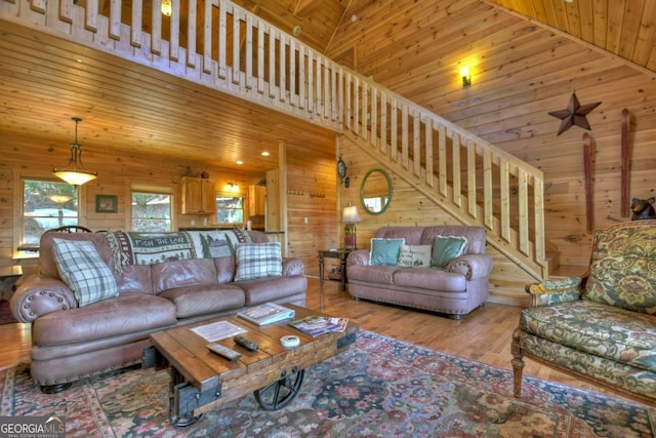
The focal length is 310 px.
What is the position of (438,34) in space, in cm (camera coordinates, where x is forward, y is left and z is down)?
(526, -189, -316)

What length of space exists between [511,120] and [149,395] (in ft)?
17.4

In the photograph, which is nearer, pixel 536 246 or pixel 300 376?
pixel 300 376

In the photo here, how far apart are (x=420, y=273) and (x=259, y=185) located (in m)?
5.39

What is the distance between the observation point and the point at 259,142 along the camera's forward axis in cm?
538

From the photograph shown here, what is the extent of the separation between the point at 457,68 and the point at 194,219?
19.9 ft

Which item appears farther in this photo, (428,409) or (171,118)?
(171,118)

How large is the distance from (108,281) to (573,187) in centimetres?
531

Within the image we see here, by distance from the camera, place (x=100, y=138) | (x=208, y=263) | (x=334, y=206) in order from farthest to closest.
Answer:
1. (x=334, y=206)
2. (x=100, y=138)
3. (x=208, y=263)

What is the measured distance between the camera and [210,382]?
1172mm

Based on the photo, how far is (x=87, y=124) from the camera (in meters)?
4.42

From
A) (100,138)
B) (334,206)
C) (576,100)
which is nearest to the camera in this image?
(576,100)

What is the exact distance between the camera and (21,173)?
16.6ft

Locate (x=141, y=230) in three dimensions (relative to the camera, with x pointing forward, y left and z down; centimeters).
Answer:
(630, 382, 23)

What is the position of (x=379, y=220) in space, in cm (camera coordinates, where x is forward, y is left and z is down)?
(487, -82, 2)

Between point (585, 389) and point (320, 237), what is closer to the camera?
point (585, 389)

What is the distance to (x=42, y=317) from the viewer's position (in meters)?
1.78

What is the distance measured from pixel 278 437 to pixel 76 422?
101cm

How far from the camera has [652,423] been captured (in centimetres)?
146

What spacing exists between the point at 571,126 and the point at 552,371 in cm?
354

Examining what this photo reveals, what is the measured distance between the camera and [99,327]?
188 centimetres

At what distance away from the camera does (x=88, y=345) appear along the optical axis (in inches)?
73.5

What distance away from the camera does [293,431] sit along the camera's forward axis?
1.43m
